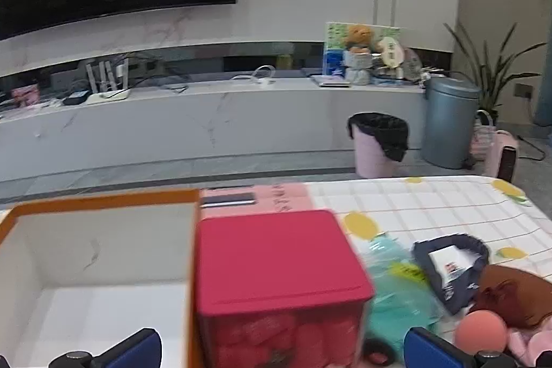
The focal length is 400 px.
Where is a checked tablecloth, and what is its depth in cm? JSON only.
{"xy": [468, 211], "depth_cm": 58.7}
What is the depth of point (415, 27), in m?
1.782
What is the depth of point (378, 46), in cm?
175.8
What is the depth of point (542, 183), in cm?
164.5
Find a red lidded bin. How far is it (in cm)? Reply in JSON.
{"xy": [282, 307], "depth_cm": 25.6}
